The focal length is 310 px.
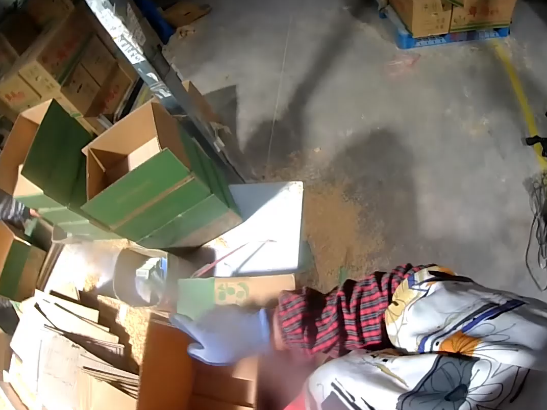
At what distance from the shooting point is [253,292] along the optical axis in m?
0.629

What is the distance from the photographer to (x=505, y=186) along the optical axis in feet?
4.433

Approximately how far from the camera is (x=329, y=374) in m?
0.294

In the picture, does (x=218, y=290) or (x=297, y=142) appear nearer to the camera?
(x=218, y=290)

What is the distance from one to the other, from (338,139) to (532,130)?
4.130 feet

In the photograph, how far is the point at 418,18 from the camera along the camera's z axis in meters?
1.615

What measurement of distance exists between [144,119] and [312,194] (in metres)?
1.155

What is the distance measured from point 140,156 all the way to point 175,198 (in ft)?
0.635

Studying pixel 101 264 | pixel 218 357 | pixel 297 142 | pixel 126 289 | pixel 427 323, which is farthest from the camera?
pixel 297 142

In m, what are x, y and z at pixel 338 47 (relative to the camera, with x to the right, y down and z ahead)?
(0.467, -1.159, 2.063)

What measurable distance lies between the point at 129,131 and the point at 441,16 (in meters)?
2.015

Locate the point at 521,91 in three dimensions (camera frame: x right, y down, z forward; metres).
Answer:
(1.668, -0.732, 1.515)

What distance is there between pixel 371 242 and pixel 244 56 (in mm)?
1739

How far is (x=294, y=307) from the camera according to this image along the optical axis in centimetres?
36.7

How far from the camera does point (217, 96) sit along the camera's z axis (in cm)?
219.6

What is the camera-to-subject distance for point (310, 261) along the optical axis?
1.044 meters

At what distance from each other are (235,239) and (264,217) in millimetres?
100

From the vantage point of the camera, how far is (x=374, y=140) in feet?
5.488

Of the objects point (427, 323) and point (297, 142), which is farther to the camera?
point (297, 142)

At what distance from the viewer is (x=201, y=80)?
7.393 feet

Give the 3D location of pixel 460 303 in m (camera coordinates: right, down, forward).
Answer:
(0.161, 0.091, 0.230)

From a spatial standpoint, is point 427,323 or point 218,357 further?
point 218,357

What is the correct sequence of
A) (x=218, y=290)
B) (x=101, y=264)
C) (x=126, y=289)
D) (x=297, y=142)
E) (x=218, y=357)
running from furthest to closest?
(x=297, y=142) → (x=101, y=264) → (x=126, y=289) → (x=218, y=290) → (x=218, y=357)
